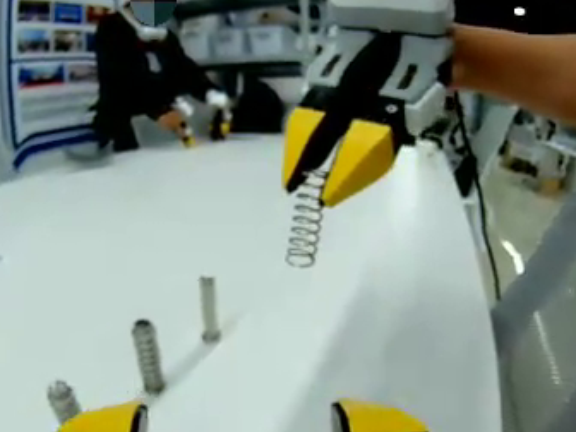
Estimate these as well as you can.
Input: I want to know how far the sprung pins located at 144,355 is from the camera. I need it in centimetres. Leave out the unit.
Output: 20.7
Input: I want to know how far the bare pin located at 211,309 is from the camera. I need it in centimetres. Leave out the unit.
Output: 27.5
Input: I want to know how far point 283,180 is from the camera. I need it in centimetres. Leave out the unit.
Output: 18.3
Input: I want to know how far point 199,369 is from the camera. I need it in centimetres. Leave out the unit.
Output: 25.0
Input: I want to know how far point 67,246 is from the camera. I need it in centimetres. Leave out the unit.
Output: 44.0
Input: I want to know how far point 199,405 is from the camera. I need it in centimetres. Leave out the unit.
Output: 21.5
